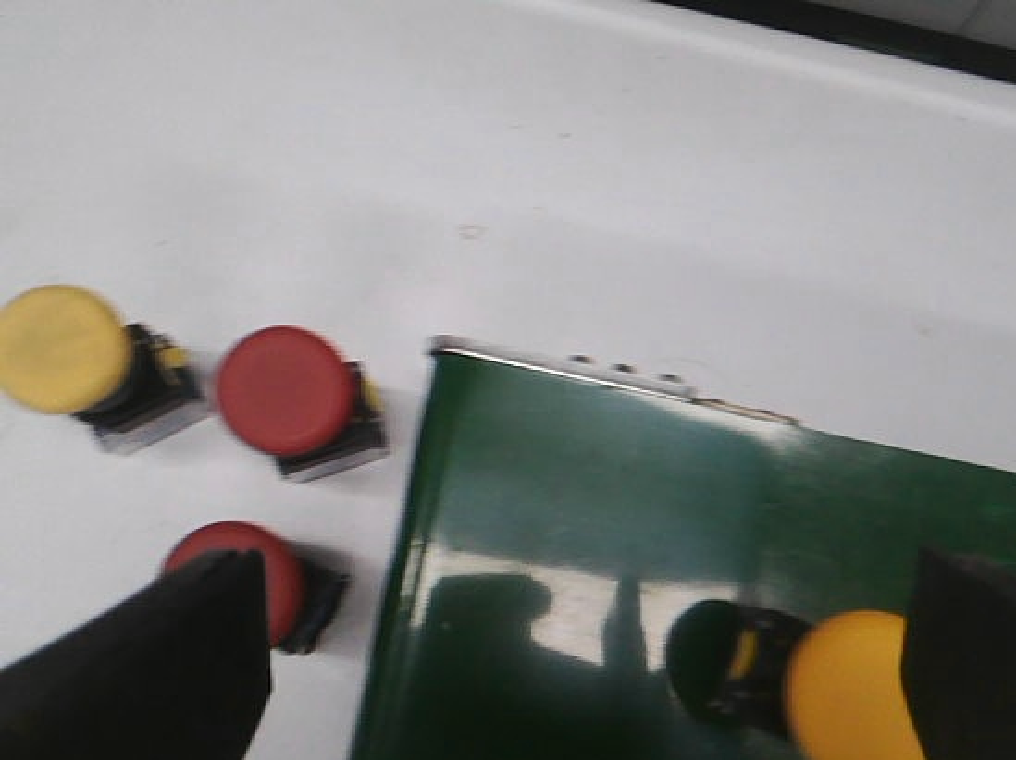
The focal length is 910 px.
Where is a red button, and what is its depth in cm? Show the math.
Location: (285, 383)
Edge pixels: (238, 344), (332, 438)
Span in the image = √((332 - 238)² + (438 - 344)²) = 133 px
True span ≈ 4.0 cm
Distance = focal length × true span / span in the image = 910 × 4.0 / 133 = 27.4 cm
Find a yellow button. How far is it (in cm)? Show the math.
Location: (63, 341)
Edge pixels: (66, 287), (66, 413)
Span in the image = 413 - 287 = 126 px
True span ≈ 3.6 cm
Distance = focal length × true span / span in the image = 910 × 3.6 / 126 = 26.0 cm
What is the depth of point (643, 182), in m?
0.367
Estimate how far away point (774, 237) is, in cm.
36.7
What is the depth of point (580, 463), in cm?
26.9
